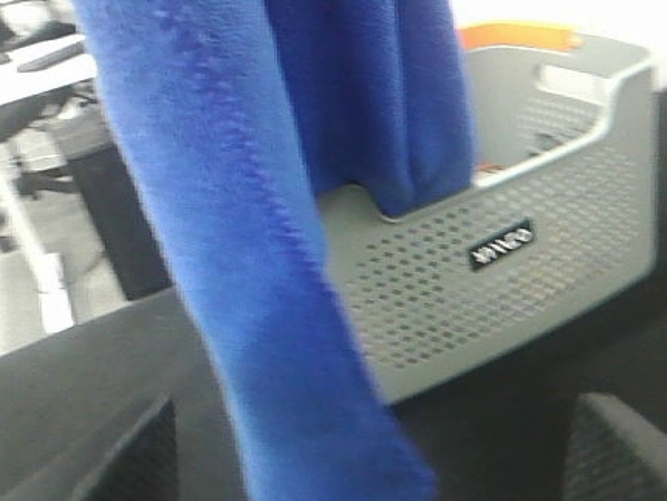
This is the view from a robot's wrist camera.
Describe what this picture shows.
A soft blue cloth hangs down in front of a light grey basket with small holes in its side and a dark label. The basket sits on a dark surface, and there is something orange at its far edge. Part of a room with a white table can be seen at the left, and the dark tips of a gripper show at the bottom corners.
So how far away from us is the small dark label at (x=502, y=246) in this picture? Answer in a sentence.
From where the picture was taken, the small dark label at (x=502, y=246) is about 49.0 centimetres away.
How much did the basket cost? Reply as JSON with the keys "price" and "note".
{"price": null, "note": "The photo does not show what the basket cost."}
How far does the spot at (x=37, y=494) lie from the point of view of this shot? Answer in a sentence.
As far as I can tell, the spot at (x=37, y=494) is 8.8 centimetres from the camera.
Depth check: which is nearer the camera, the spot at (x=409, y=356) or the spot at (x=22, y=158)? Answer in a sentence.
In the depth comparison of the spot at (x=409, y=356) and the spot at (x=22, y=158), the closer one is the spot at (x=409, y=356).
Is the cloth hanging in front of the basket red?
No, the cloth is blue.
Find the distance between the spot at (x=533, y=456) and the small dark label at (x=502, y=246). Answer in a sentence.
Measured in 3D, the distance from the spot at (x=533, y=456) to the small dark label at (x=502, y=246) is 13.1 centimetres.
